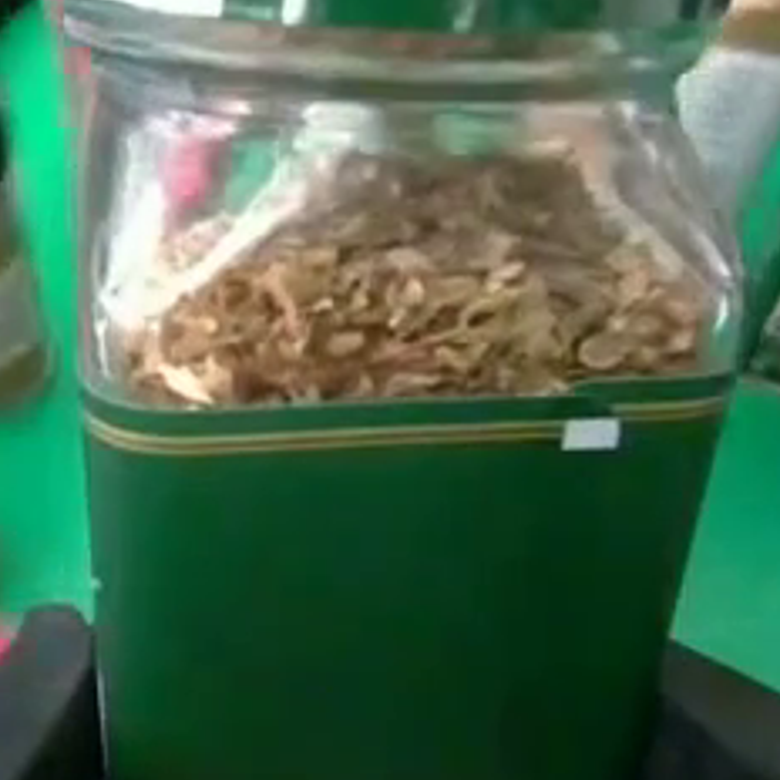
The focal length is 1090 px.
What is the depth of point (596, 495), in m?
0.070
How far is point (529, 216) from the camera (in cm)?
6.3
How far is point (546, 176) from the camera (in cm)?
6.3
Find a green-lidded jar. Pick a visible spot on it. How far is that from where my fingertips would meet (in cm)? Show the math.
Where the fingertips would meet: at (336, 664), depth: about 11.0 cm
Green-lidded jar: at (408, 347), depth: about 6.4 cm
Forward = object depth - fingertip depth = 6.4 - 11.0 = -4.6 cm
Right of the fingertips: about 0.0 cm
Down from the fingertips: about -2.6 cm
Distance = sqrt(forward^2 + right^2 + down^2) = sqrt((-4.6)^2 + 0.0^2 + (-2.6)^2) = 5.3 cm
